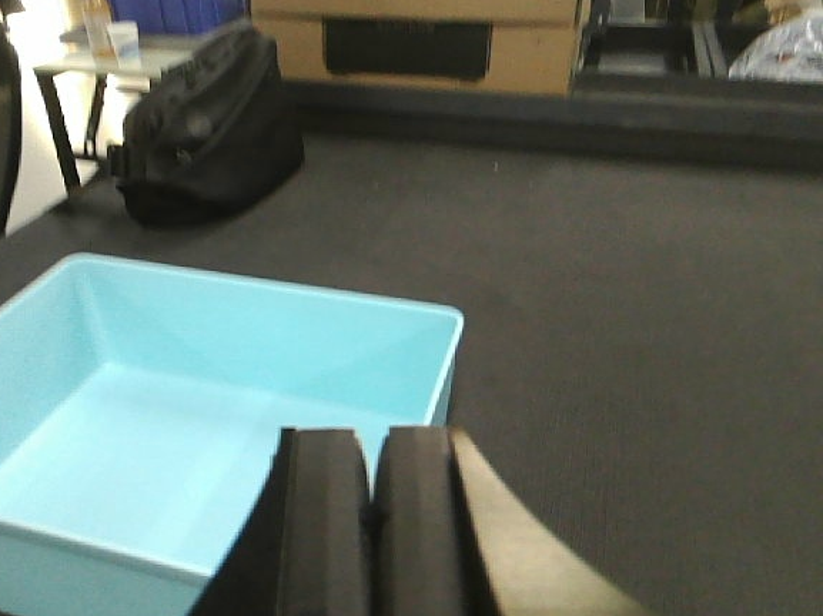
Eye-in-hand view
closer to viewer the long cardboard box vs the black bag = The black bag
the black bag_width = 18.6 centimetres
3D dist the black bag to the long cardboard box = 41.8 centimetres
